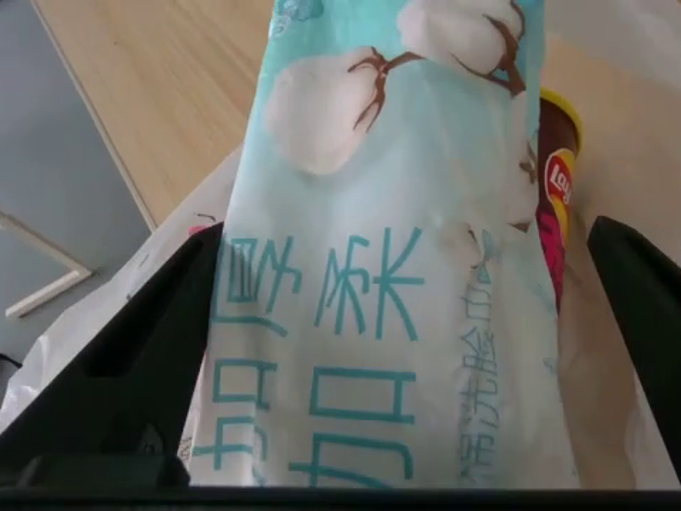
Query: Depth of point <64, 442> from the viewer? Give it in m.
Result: Approximately 0.069 metres.
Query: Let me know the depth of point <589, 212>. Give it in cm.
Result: Approximately 22.8 centimetres.
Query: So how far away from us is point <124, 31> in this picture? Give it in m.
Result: Approximately 0.473 metres.
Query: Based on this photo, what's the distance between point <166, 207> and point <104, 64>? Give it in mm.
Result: Approximately 214 millimetres.
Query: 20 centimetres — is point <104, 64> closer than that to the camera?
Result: No.
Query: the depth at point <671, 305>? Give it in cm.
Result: Approximately 8.5 centimetres.
